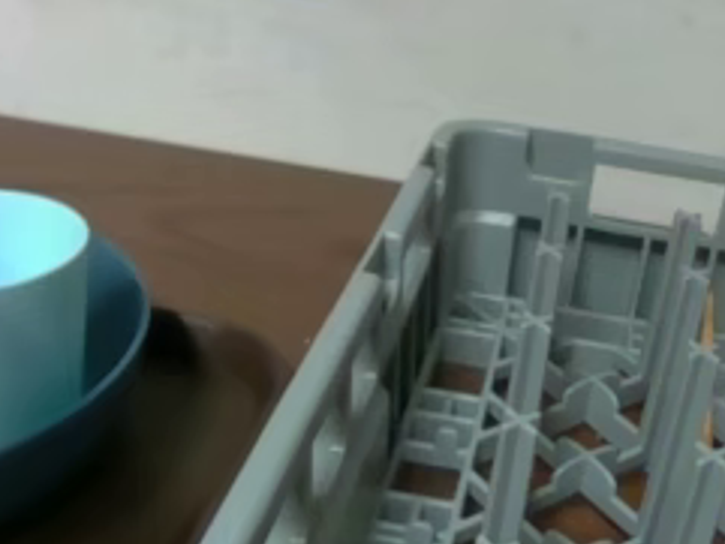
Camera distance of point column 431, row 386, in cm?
About 41.7 cm.
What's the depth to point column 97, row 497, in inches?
About 14.0 in.
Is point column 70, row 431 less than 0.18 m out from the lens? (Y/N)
N.
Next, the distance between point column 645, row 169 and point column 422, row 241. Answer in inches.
About 4.5 in.
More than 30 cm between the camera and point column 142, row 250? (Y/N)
Y.
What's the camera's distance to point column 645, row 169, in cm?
About 42.3 cm.
